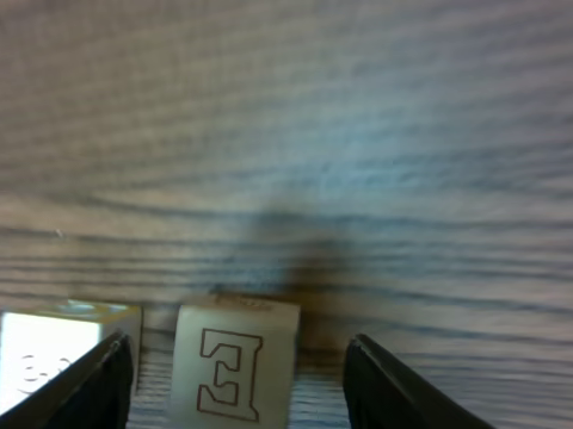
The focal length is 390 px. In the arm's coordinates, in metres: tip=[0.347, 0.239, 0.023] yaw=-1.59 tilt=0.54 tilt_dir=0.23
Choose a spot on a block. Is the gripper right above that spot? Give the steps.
Block: at (235, 329)
Spot straight below the gripper: (235, 354)
Gap right in the picture ≈ 0.000 m
Gap up in the picture ≈ 0.006 m
Picture right, in the arm's axes = (cos(yaw), sin(yaw)) = (cos(-1.59), sin(-1.59)) = (-0.019, -1.000)
Picture up, in the arm's axes = (-sin(yaw), cos(yaw)) = (1.000, -0.019)
Move = gap right * picture right + gap up * picture up = 0.000 * (-0.019, -1.000) + 0.006 * (1.000, -0.019) = (0.006, 0.000) m
Goal = tip + move = (0.347, 0.239) + (0.006, 0.000) = (0.353, 0.239) m
Length of the move = sqrt(0.006^2 + 0.000^2) = 0.006 m
Lined up (within 0.02 m)? 0.006 < 0.02, so yes
